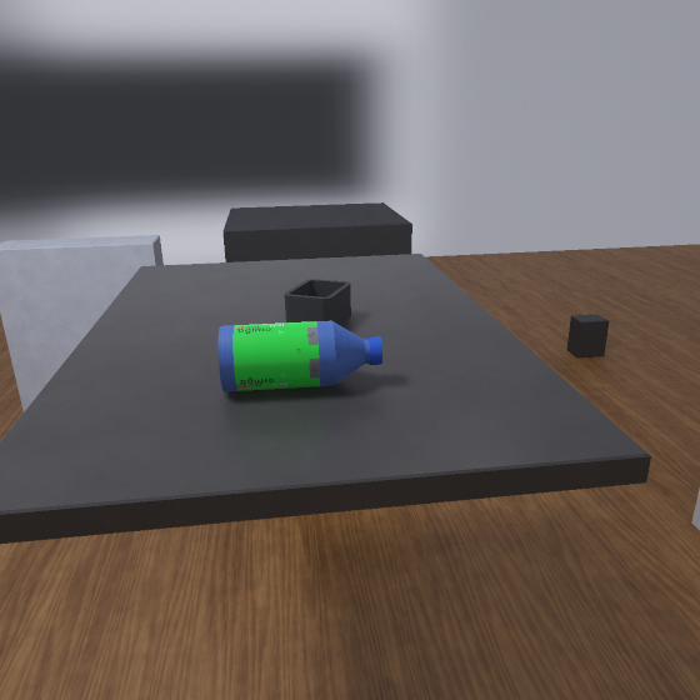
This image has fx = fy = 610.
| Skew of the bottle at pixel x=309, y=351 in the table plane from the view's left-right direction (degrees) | 6 |
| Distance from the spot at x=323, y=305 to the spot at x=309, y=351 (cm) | 19.3 |
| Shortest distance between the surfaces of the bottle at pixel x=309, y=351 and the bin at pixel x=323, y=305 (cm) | 12.4 |
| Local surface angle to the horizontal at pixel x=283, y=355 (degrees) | 68 |
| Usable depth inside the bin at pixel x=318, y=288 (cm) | 4.3 |
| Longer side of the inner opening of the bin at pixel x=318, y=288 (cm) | 7.8 |
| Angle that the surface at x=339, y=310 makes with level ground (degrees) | 90 |
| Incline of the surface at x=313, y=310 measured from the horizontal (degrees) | 90 |
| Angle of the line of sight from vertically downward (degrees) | 69 |
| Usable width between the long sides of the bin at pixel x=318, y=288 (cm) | 5.6 |
